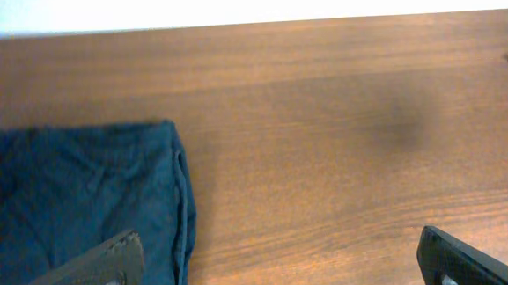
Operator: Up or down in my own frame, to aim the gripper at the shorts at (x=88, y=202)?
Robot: Down
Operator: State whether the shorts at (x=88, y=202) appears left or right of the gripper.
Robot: Left
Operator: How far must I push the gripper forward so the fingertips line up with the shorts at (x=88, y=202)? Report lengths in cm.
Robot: 19.1 cm
